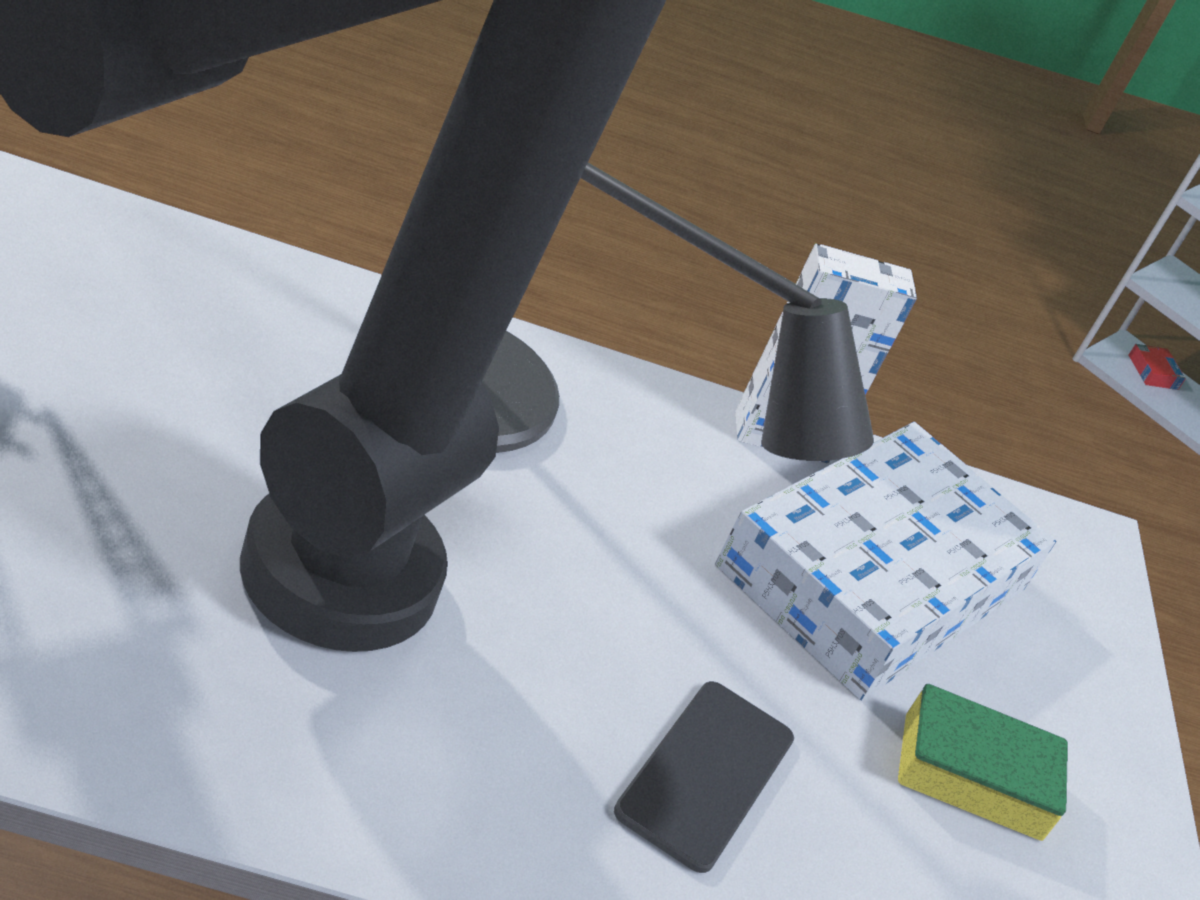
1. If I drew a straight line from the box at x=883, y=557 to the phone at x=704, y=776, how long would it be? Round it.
24 cm
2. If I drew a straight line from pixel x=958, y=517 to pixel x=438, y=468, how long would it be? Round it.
47 cm
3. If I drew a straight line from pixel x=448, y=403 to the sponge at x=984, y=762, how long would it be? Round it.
45 cm
